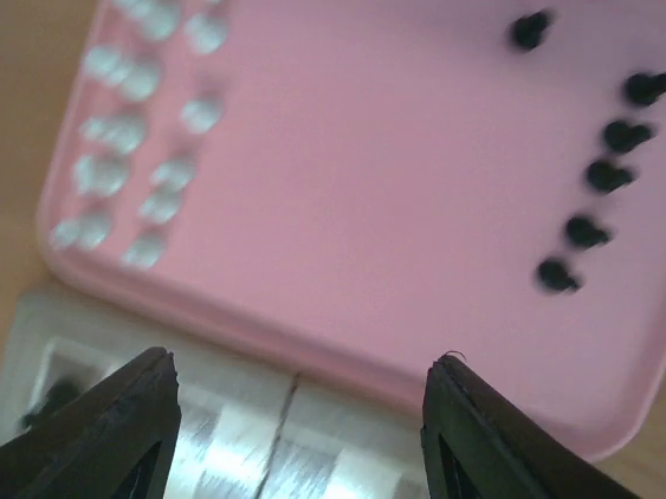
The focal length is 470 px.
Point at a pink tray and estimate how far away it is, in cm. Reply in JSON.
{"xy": [382, 194], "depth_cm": 22.8}
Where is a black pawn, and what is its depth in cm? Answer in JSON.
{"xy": [645, 88], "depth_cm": 20.9}
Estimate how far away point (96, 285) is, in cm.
23.3
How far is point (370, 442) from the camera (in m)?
0.212
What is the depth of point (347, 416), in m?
0.212
